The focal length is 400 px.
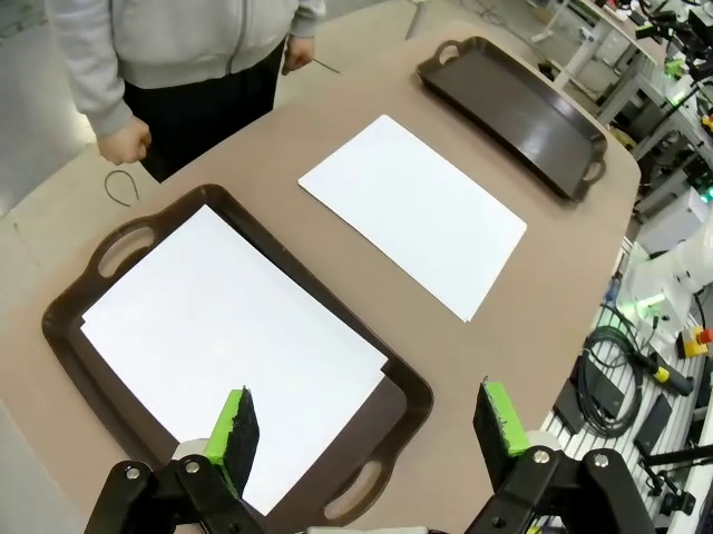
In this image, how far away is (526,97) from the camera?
2.482ft

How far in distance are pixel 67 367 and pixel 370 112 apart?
571mm

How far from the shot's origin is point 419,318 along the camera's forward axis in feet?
1.633

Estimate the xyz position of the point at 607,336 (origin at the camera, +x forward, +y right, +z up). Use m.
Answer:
(0.728, 0.539, -0.143)

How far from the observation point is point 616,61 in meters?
2.916

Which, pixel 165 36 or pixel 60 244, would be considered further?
pixel 60 244

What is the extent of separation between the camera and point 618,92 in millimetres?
1639

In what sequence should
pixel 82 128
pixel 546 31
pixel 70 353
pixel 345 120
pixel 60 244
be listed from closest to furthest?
pixel 70 353 → pixel 345 120 → pixel 60 244 → pixel 82 128 → pixel 546 31

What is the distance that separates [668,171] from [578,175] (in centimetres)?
198.9

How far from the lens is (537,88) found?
768 millimetres

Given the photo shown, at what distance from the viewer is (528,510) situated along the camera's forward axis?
70 millimetres

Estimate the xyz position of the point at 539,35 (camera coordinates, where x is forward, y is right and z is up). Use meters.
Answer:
(2.747, 1.577, 1.990)

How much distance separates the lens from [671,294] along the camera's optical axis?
27.26 inches

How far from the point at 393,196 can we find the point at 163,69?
1.344ft

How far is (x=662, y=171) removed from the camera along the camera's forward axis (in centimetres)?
196.6

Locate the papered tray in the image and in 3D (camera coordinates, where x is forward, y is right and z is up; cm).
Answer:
(407, 384), at (44.6, 6.1, -13.2)

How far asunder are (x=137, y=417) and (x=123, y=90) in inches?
17.94

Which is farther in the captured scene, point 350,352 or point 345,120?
point 345,120
